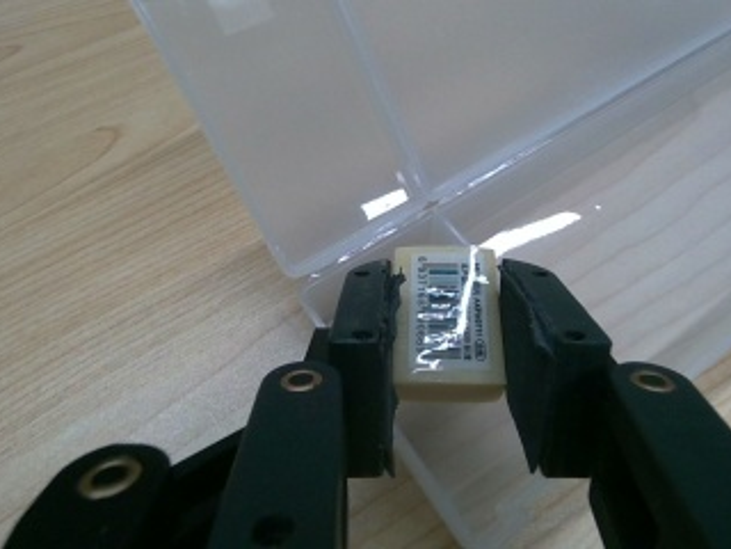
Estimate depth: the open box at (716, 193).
15.3 cm
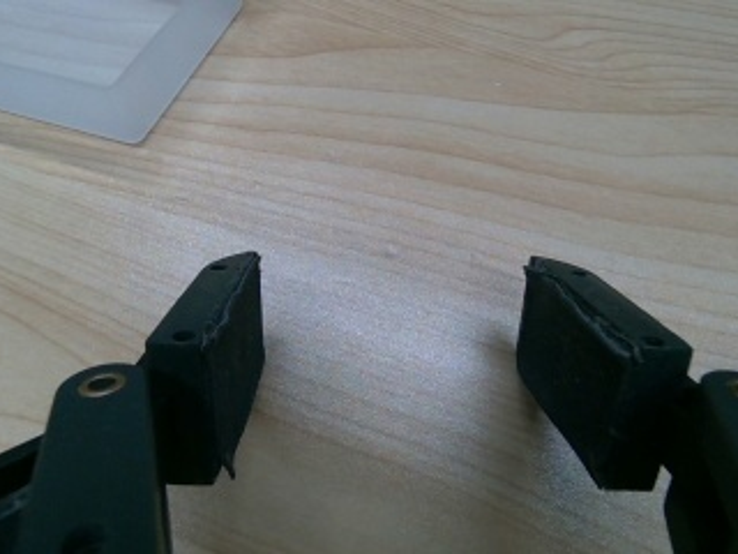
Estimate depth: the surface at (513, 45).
16.1 cm
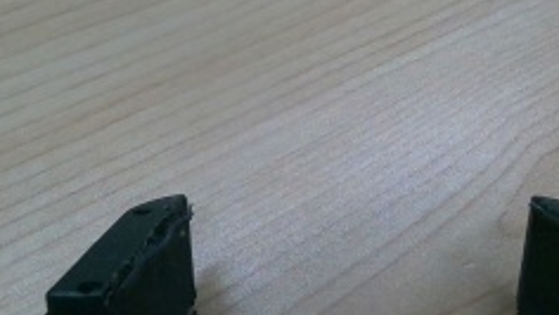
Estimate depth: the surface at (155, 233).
7.9 cm
